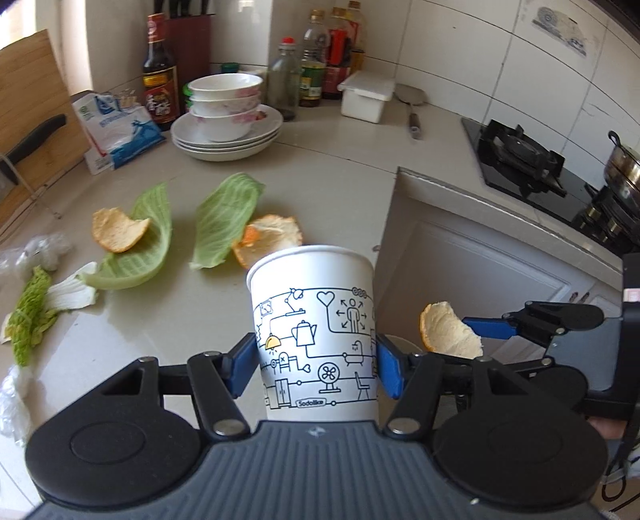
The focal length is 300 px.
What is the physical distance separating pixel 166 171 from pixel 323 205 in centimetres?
24.7

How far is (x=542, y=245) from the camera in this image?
0.47 m

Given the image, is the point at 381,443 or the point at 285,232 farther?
the point at 285,232

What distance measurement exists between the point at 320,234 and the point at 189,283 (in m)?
0.15

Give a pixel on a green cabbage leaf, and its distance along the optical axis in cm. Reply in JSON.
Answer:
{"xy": [226, 220], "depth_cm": 32.5}

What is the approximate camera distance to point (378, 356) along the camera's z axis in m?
0.13

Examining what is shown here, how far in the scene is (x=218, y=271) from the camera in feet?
0.95

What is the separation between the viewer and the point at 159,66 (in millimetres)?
396

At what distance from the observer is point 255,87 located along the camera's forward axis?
368mm

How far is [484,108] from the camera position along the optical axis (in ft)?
2.51

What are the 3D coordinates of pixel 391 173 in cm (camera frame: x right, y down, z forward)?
(12.0, -15.8, 45.9)

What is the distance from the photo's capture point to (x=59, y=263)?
26.4 cm

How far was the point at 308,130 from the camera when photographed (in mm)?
530

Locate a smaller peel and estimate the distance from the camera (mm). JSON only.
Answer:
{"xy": [118, 234], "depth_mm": 296}

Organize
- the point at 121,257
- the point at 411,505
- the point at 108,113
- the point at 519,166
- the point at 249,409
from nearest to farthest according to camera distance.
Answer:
the point at 411,505 → the point at 249,409 → the point at 121,257 → the point at 108,113 → the point at 519,166

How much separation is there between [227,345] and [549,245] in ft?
1.97

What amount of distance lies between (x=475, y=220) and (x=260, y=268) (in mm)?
494

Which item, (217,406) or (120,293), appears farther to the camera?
(120,293)

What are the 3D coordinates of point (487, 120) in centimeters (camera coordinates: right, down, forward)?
(56.8, -50.1, 79.0)
